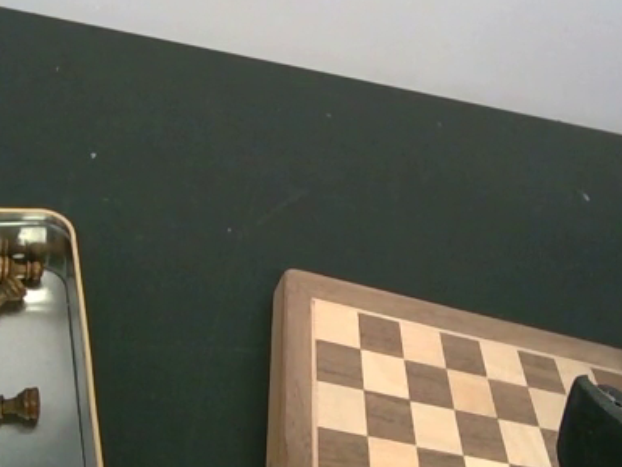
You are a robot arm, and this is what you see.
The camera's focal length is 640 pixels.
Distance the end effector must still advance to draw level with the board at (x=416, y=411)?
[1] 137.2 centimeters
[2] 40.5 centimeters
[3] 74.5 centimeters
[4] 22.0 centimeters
4
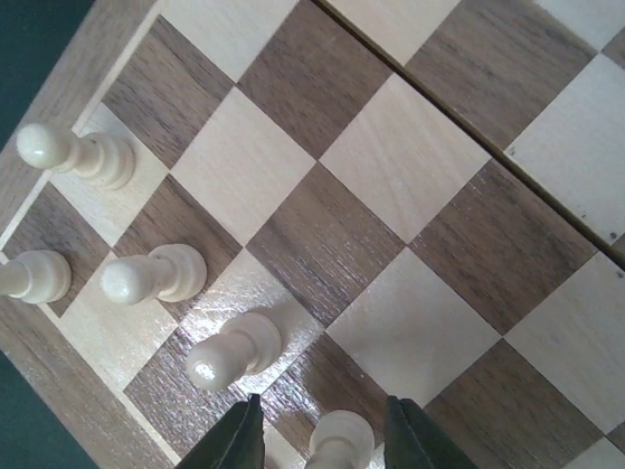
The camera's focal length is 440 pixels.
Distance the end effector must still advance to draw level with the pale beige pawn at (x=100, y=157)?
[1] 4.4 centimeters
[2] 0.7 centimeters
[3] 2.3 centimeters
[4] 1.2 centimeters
1
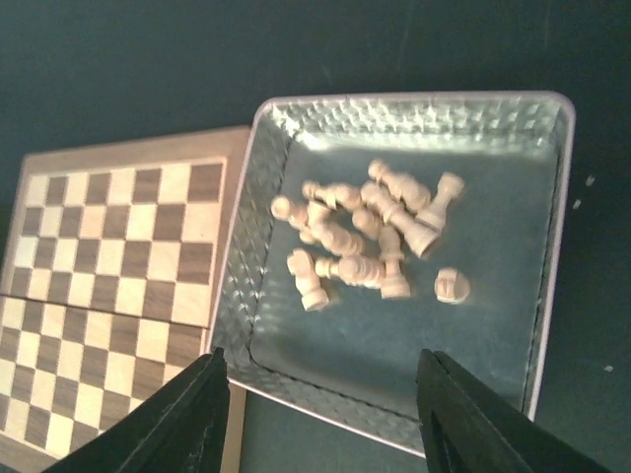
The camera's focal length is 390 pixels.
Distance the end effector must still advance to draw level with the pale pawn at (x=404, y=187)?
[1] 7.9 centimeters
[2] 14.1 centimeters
2
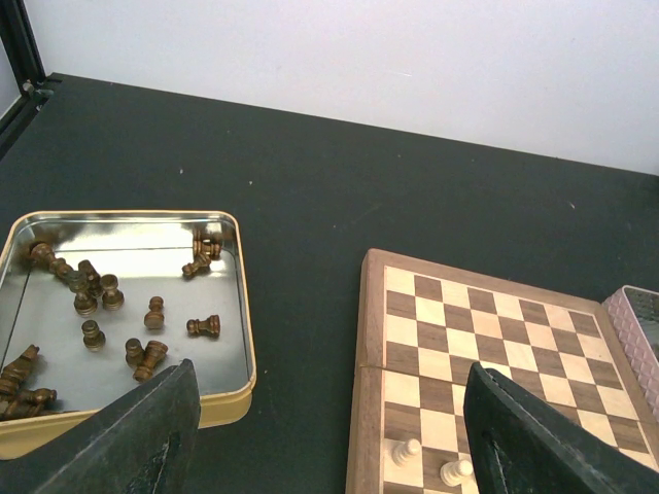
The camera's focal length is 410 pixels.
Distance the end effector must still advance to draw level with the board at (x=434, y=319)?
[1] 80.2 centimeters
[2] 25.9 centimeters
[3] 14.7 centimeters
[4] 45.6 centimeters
2
